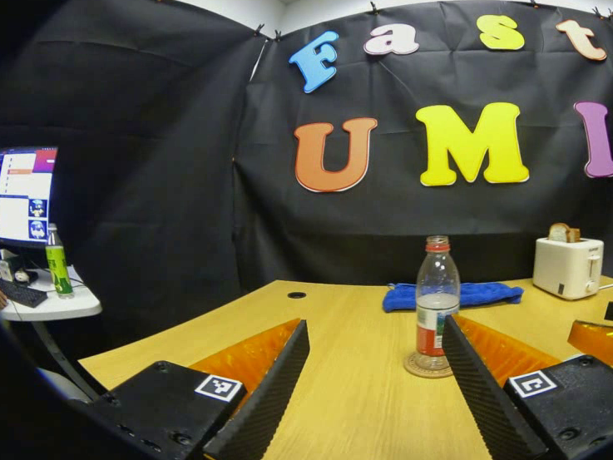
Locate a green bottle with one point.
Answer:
(56, 262)

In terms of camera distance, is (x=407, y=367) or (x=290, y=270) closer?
(x=407, y=367)

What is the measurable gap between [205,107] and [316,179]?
20.77 inches

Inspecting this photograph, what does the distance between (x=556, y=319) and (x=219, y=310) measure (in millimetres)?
697

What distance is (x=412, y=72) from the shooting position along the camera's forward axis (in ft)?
2.329

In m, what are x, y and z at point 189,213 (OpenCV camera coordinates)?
(-0.391, -0.054, 0.817)

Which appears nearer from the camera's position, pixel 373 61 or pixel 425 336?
pixel 425 336

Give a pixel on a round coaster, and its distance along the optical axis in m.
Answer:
(427, 366), 0.284 m

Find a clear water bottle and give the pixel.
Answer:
(437, 299)

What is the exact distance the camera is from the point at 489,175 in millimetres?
610

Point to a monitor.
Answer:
(15, 195)

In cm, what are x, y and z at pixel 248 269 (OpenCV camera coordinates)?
(-21.8, 16.1, 95.4)

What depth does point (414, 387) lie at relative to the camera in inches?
10.10

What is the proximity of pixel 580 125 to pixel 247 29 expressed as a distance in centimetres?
147.6

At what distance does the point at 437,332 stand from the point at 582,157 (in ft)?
2.617

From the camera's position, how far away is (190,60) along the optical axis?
0.742m

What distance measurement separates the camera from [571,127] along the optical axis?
45.7 cm

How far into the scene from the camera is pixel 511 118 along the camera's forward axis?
1.847 feet

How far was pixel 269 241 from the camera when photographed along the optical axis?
36.66 inches

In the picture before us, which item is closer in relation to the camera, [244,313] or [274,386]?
[274,386]

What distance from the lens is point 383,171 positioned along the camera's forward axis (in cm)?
75.7
